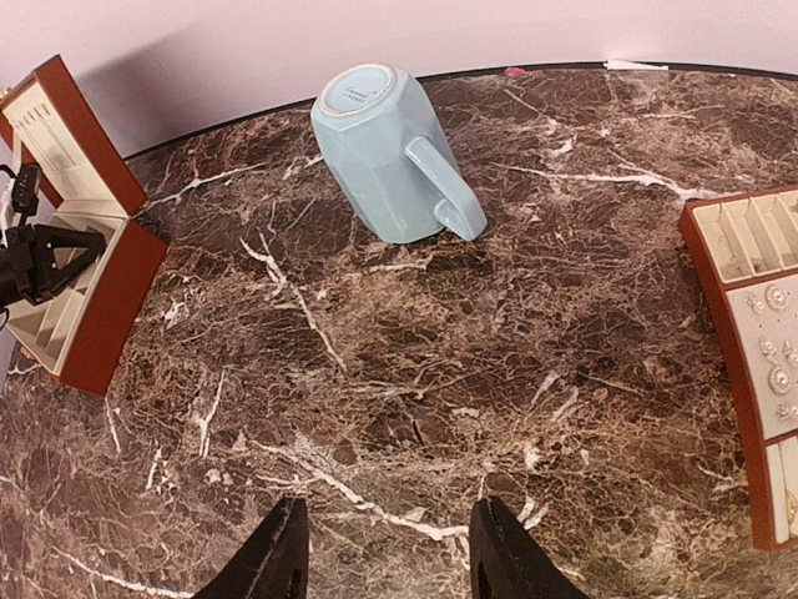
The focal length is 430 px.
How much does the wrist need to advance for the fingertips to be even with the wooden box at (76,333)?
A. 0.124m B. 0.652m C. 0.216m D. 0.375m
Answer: C
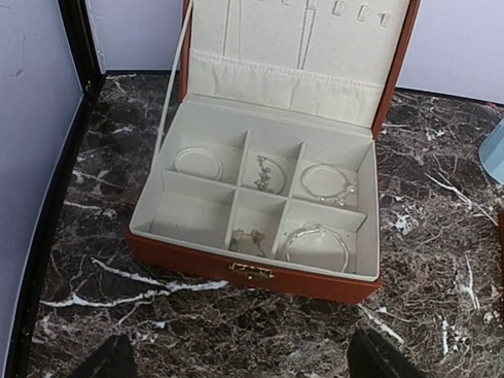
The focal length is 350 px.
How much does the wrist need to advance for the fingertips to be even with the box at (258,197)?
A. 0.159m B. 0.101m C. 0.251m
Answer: C
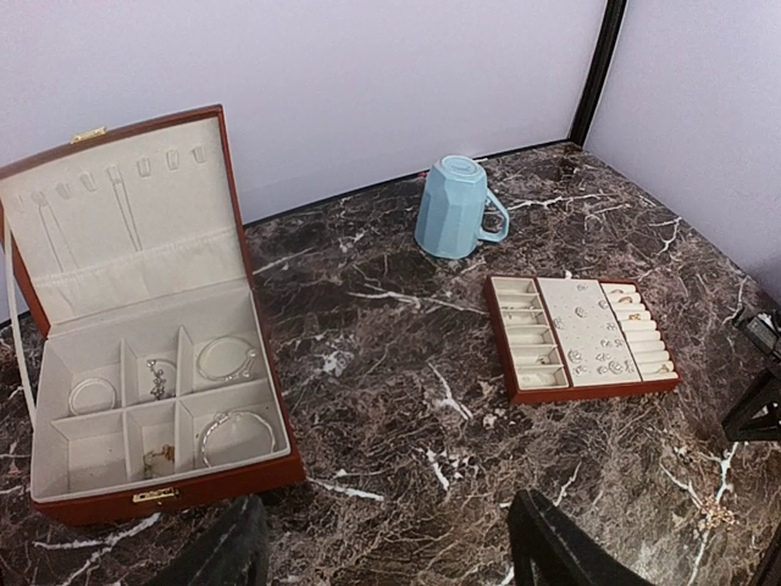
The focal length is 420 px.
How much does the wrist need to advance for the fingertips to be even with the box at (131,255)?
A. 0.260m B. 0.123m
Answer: A
